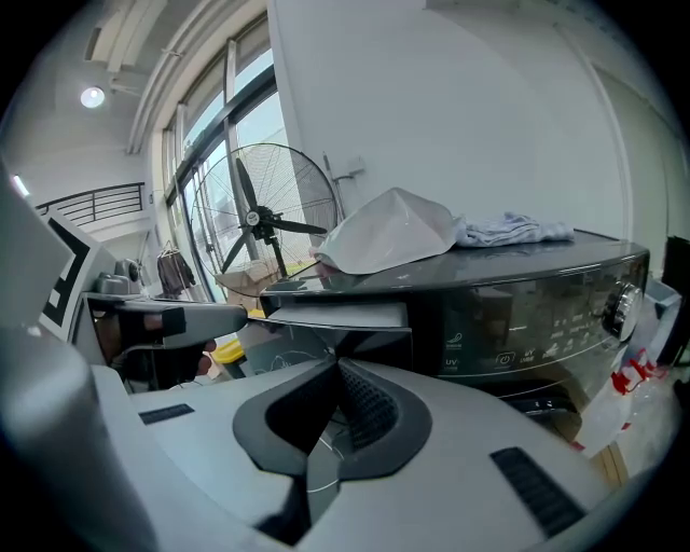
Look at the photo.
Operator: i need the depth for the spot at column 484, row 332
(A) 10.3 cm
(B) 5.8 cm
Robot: A
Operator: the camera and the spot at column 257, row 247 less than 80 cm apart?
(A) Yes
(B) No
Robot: B
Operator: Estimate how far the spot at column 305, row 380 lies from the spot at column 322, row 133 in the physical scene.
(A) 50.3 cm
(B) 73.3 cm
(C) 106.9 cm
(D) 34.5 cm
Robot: C
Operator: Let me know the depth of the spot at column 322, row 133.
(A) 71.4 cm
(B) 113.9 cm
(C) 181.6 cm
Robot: A
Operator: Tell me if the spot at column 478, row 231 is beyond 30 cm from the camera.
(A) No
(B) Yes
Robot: A
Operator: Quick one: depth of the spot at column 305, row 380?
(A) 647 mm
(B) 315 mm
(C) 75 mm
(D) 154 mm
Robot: C
